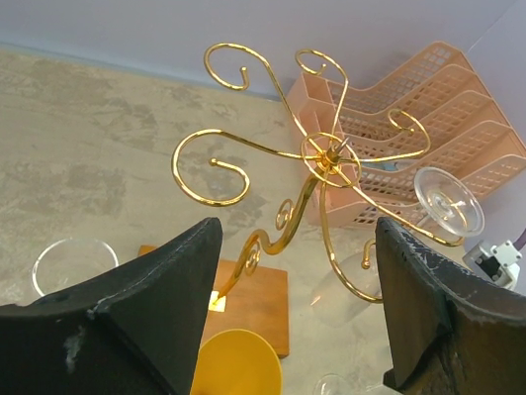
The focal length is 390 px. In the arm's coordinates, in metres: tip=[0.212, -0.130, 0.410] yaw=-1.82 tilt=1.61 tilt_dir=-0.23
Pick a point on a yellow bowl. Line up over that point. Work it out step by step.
Yellow bowl: pixel (238, 364)
Where the gripper would land: below the picture
Error right in the picture ≈ 0.071 m
Error up in the picture ≈ 0.032 m
Picture right, in the arm's axes = (cos(yaw), sin(yaw)) = (cos(-1.82), sin(-1.82)) = (-0.247, -0.969)
Picture up, in the arm's axes = (-sin(yaw), cos(yaw)) = (0.969, -0.247)
Move = error right · picture right + error up · picture up = 0.071 · (-0.247, -0.969) + 0.032 · (0.969, -0.247) = (0.013, -0.077) m
New position = tip + move = (0.212, -0.130) + (0.013, -0.077) = (0.225, -0.207) m
Length of the move = √(0.013² + (-0.077)²) = 0.078 m
Lined up to begin with (within 0.02 m)? 0.078 ≥ 0.02, so no
